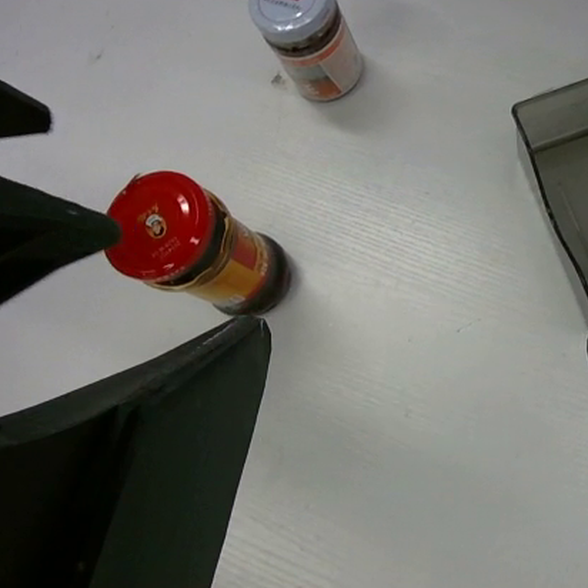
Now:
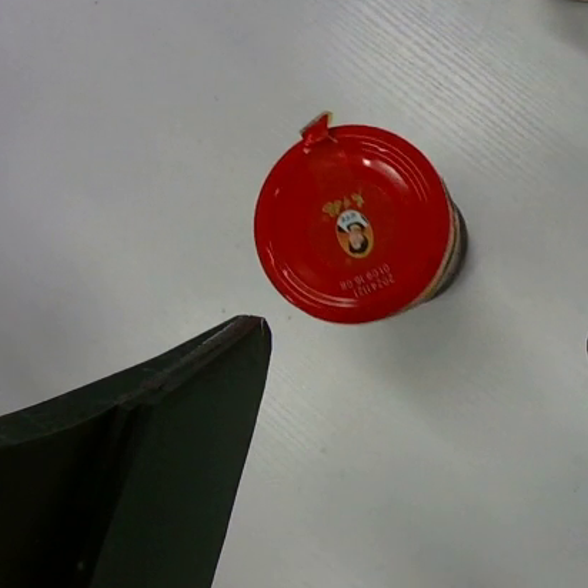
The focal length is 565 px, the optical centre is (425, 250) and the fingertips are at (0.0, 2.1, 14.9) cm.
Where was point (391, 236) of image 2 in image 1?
[176, 222]
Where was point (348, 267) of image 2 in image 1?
[154, 244]
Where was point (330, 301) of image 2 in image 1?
[147, 267]
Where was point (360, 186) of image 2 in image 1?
[156, 202]
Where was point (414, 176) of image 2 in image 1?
[189, 194]
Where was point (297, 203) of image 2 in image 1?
[123, 219]
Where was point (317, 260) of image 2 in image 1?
[138, 247]
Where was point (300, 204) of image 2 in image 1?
[125, 220]
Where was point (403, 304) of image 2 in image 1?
[188, 256]
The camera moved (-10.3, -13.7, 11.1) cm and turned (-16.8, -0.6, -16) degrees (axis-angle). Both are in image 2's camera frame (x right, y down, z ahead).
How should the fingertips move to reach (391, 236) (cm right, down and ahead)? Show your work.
In image 1: (176, 222)
Lens distortion: small
Without the rotation = (176, 222) rotated by (16.8, 0.6, 16) degrees = (206, -23)
Parallax in y = -23 - 236 = -259 px
Pixels from centre = -23 - 250 = -273 px
Depth = (focal length × move down - pixels from centre × move ahead) / parallax = (565 × (-13.7) - (-273) × 11.1) / (-259) = (-7740.5 - (-3030.3)) / (-259) = -4710.2 / (-259) = 18.2 cm
Right of the camera = (x - centre x) × depth / focal length = (391 - 425) × 18.2 / 565 = -1.1 cm
Down from the camera = (y - centre y) × depth / focal length = (236 - 250) × 18.2 / 565 = -0.5 cm
From the fingertips = (right, down, depth) - fingertips = (-1.1, -0.5, 18.2) - (0.0, 2.1, 14.9) = (-1.1, -2.6, 3.3) cm
Would closing now pinch that exact spot? no
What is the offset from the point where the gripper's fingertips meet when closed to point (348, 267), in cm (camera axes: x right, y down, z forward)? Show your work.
In image 1: (154, 244)
Lens distortion: small
Without the rotation = (154, 244) rotated by (16.8, 0.6, 16) degrees = (180, -5)
Parallax in y = -5 - 267 = -272 px
Pixels from centre = -5 - 250 = -255 px
Depth = (focal length × move down - pixels from centre × move ahead) / parallax = (565 × (-13.7) - (-255) × 11.1) / (-272) = (-7740.5 - (-2830.5)) / (-272) = -4910 / (-272) = 18.1 cm
Right of the camera = (x - centre x) × depth / focal length = (348 - 425) × 18.1 / 565 = -2.5 cm
Down from the camera = (y - centre y) × depth / focal length = (267 - 250) × 18.1 / 565 = 0.5 cm
From the fingertips = (right, down, depth) - fingertips = (-2.5, 0.5, 18.1) - (0.0, 2.1, 14.9) = (-2.5, -1.6, 3.2) cm
Would closing now pinch that exact spot? no
